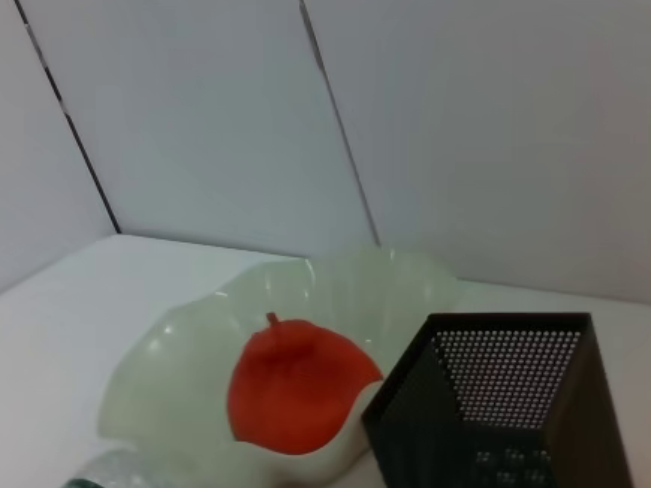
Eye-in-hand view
1. the spot at pixel x=334, y=169 vs the pen holder at x=509, y=443, which is further away
the spot at pixel x=334, y=169
2. Estimate how far from the lens the spot at pixel x=485, y=244 is.
0.609 m
3. Give a pixel on a plate, and its distance along the optical axis in m.
x=180, y=370, 0.579 m
4. What's the depth of the spot at pixel x=151, y=27 in this frame?
0.762 m
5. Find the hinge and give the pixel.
hinge not found
